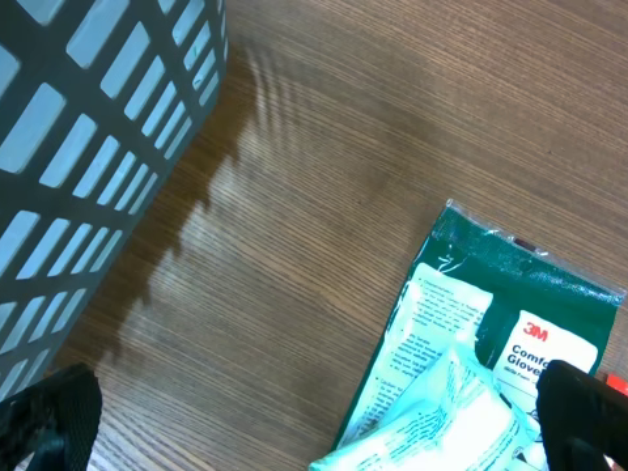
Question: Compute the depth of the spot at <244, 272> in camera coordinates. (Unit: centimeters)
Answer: 27.9 centimeters

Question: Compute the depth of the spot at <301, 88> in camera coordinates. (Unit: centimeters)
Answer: 29.5 centimeters

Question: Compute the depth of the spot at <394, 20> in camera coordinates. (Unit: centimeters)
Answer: 30.2 centimeters

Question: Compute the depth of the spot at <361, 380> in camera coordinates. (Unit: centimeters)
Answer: 27.3 centimeters

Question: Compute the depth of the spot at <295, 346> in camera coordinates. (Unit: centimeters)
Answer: 27.5 centimeters

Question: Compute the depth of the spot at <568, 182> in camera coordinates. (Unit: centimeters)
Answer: 29.1 centimeters

